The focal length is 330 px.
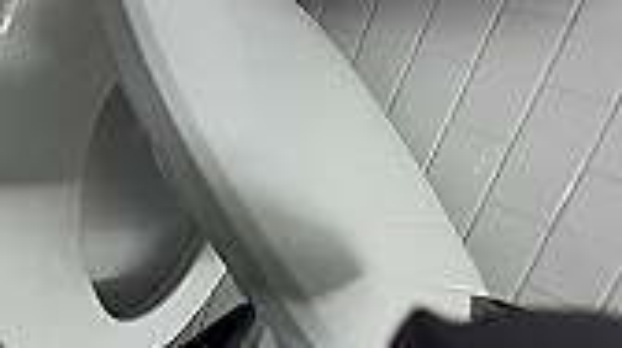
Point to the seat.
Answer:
[57,268]

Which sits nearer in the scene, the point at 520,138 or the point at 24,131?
the point at 24,131

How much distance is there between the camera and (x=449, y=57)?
386 millimetres

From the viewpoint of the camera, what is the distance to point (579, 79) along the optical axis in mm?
348

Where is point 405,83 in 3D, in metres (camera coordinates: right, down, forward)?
(0.122, -0.124, 0.411)

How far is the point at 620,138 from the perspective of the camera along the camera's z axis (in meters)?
0.34

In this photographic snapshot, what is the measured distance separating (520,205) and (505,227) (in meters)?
0.03

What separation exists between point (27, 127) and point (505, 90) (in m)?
0.44

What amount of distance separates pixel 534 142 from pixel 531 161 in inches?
0.81

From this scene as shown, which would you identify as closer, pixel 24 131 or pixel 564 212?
pixel 24 131

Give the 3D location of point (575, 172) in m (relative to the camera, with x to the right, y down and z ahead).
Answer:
(0.284, -0.012, 0.349)

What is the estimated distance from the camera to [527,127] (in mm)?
363

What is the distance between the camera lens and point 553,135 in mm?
356

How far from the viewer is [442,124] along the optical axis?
391mm

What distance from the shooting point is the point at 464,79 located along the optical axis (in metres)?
0.38

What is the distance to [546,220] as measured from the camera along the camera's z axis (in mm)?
357

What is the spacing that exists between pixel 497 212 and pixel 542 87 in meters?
0.14
